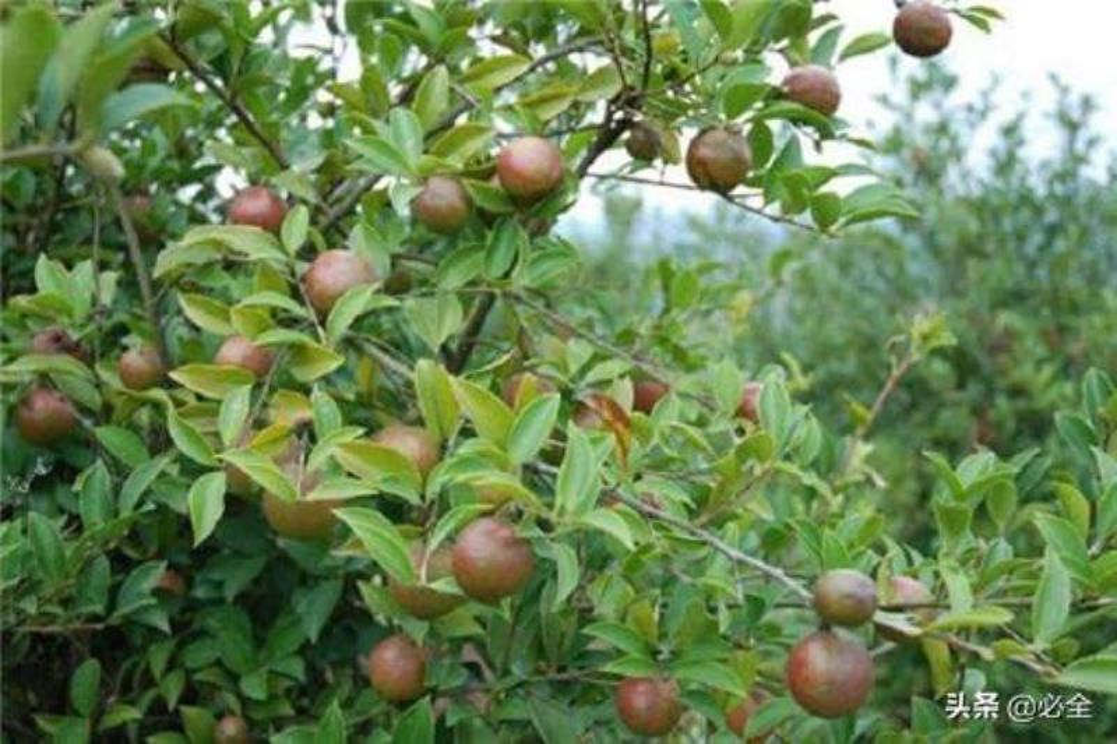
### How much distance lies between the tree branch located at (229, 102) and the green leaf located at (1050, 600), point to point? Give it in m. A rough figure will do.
0.48

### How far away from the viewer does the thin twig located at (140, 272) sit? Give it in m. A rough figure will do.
1.18

